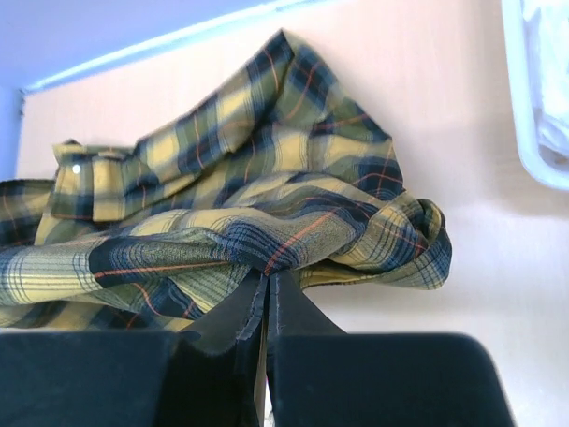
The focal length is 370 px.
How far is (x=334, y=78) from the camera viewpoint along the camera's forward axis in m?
0.450

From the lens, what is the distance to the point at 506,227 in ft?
1.280

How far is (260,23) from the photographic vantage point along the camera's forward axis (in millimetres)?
569

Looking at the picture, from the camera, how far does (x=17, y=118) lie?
0.825 meters

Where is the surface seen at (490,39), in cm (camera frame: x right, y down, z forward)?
(24.2, -20.3, 43.0)

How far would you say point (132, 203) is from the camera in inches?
22.15

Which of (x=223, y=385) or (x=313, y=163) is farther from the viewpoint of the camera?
(x=313, y=163)

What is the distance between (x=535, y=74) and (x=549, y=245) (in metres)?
0.169

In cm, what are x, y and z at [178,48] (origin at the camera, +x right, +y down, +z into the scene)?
(-18.1, -28.2, 63.1)

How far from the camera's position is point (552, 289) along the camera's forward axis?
0.365 metres

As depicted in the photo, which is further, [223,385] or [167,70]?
[167,70]

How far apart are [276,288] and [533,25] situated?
39.0 cm

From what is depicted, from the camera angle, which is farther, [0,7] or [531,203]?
[0,7]

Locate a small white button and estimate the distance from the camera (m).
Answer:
[76, 169], 0.581 m

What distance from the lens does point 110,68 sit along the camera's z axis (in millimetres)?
690

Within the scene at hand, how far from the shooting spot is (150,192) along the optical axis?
55.3cm

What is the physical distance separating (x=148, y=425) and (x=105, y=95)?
0.765 meters

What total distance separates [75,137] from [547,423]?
81.3 centimetres
